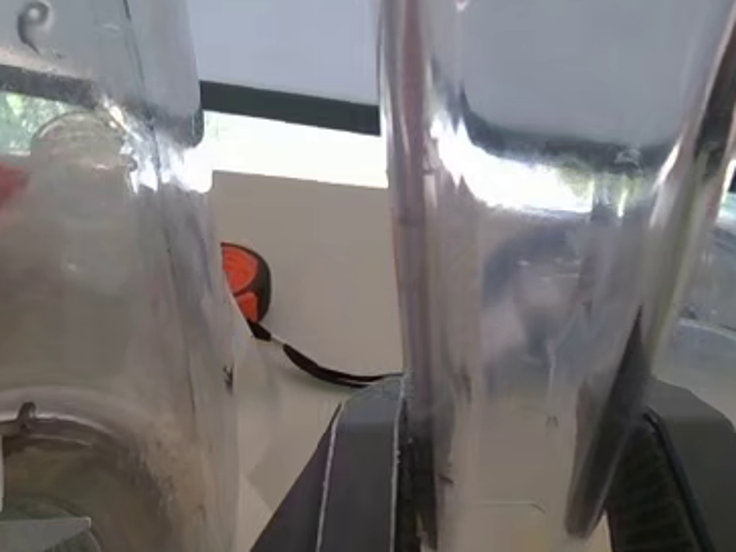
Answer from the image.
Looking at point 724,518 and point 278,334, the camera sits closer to point 724,518.
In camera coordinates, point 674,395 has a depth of 8.0 cm.
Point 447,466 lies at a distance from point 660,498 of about 1.9 cm.
